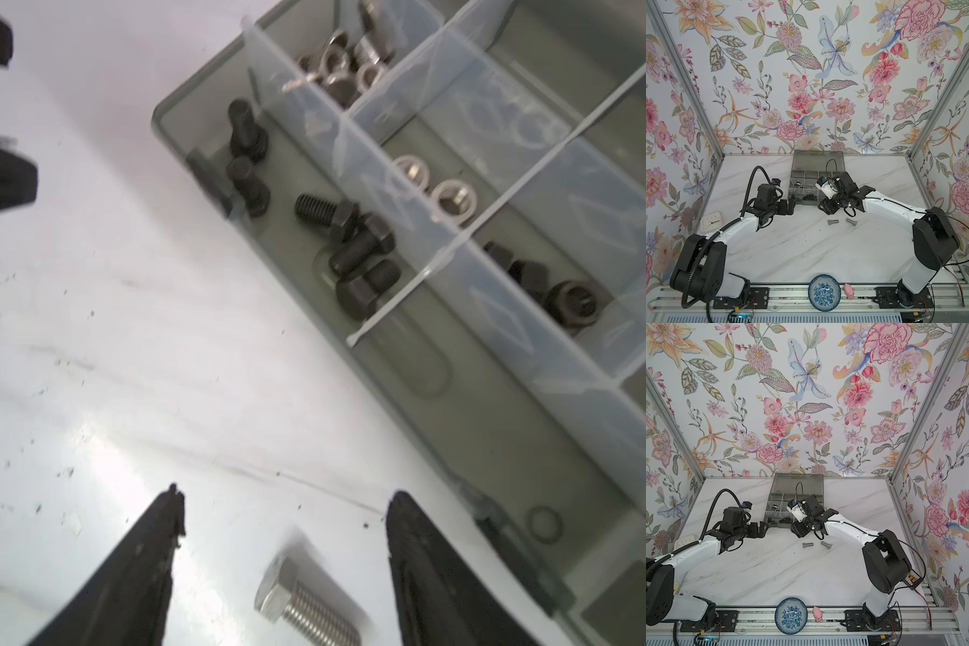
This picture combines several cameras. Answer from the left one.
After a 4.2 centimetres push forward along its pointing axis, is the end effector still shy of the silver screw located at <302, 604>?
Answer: no
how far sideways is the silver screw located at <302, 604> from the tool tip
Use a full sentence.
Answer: The side-to-side move that centers the gripper on the silver screw located at <302, 604> is 1.1 centimetres right.
